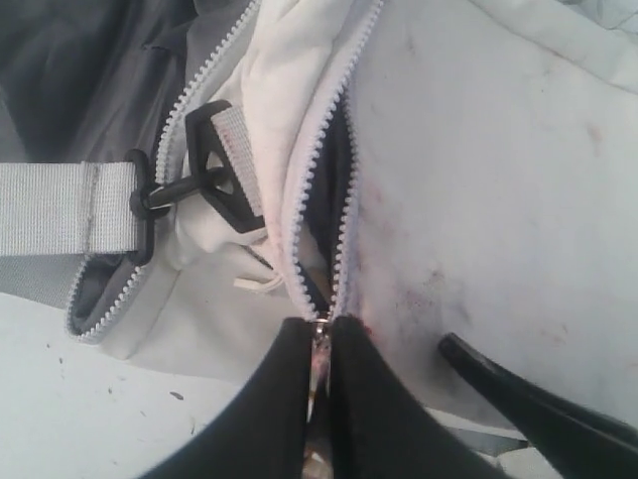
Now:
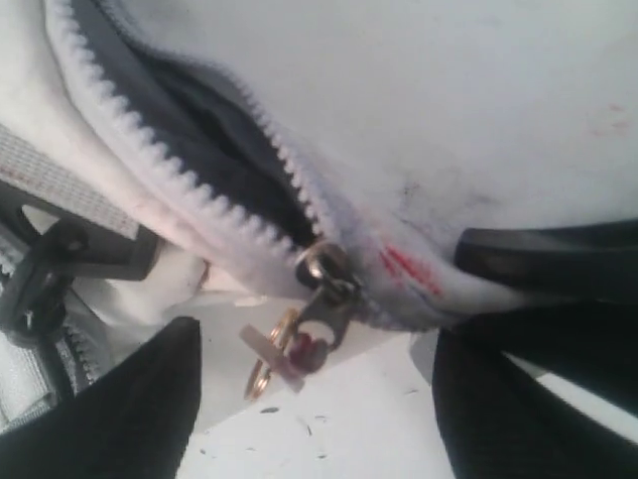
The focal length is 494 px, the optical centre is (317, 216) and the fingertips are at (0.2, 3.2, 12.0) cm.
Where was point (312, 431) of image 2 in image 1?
[194, 432]
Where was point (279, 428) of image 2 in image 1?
[169, 413]
